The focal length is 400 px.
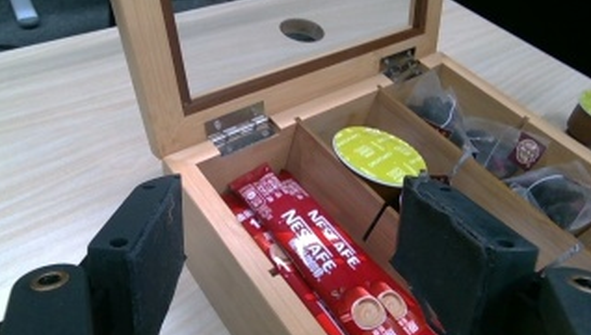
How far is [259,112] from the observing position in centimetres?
22.7

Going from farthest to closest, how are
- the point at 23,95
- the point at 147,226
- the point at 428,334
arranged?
the point at 23,95 → the point at 428,334 → the point at 147,226

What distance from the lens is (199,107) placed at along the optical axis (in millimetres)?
202

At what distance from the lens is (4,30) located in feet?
4.409

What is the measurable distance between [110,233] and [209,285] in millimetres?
151

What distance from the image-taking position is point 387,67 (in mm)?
285

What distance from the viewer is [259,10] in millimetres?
224

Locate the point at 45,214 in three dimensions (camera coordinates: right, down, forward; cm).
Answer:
(-15.9, 3.0, 24.0)

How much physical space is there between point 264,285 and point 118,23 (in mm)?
127

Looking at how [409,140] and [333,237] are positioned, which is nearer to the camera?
[333,237]

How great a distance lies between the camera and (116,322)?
0.069 metres

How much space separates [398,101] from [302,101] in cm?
7.8

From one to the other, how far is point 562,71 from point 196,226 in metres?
0.479

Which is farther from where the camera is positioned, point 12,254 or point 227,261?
point 12,254

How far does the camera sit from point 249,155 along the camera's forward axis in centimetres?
22.3

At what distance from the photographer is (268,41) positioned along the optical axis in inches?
9.07

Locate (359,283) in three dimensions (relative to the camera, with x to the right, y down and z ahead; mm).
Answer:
(29, 54, 189)

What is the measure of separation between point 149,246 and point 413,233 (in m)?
0.061

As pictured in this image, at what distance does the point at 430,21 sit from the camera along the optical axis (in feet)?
0.988

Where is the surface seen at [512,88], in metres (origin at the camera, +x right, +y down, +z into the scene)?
(0.225, -0.082, 0.447)

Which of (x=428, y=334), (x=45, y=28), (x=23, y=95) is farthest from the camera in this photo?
(x=45, y=28)

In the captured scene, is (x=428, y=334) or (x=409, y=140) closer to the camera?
(x=428, y=334)
